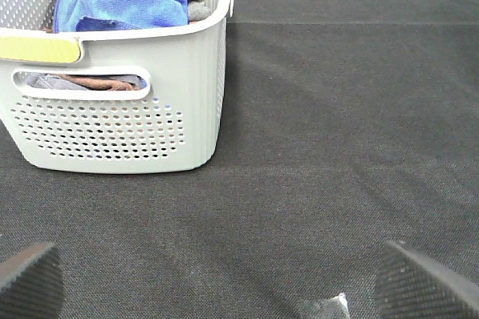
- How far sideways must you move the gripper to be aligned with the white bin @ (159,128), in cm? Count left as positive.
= +5.8
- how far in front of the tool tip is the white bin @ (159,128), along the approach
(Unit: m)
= 0.289
